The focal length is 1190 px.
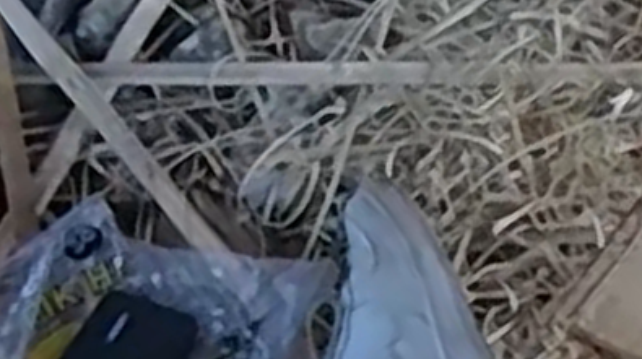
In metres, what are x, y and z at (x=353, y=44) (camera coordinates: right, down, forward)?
(0.029, -0.120, 1.059)

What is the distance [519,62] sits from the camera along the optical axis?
99.1 centimetres

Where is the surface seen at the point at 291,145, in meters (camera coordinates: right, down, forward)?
(-0.024, -0.029, 1.023)

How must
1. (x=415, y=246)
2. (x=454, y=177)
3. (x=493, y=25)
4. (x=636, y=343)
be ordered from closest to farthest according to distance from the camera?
(x=636, y=343)
(x=415, y=246)
(x=454, y=177)
(x=493, y=25)

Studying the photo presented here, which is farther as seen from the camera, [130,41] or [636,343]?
[130,41]

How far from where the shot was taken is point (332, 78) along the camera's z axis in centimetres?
104.3

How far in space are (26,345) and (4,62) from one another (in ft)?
1.040

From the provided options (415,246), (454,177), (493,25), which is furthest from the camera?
(493,25)

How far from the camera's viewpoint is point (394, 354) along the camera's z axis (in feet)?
2.471

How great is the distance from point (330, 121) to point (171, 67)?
0.152 meters

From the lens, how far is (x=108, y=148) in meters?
1.006

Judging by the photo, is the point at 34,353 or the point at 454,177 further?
the point at 454,177

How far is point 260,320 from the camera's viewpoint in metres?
0.869

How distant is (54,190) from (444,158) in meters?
0.317

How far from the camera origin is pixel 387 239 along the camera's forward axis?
803mm

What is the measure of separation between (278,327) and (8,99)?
362mm

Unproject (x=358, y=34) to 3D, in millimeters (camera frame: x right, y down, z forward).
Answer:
(34, -129, 1063)

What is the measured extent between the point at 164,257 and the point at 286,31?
29.6 centimetres

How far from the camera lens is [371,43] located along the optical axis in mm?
1057

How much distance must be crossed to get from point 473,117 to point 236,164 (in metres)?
0.205

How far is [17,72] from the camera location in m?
1.080

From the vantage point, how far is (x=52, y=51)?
43.17 inches

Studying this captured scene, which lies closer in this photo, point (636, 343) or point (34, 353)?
point (636, 343)
